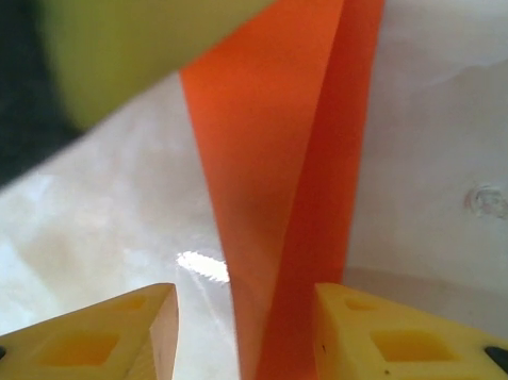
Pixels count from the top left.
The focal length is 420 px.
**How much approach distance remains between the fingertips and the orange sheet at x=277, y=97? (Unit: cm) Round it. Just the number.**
3

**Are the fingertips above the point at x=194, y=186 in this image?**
no

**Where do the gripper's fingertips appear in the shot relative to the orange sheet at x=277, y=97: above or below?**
below

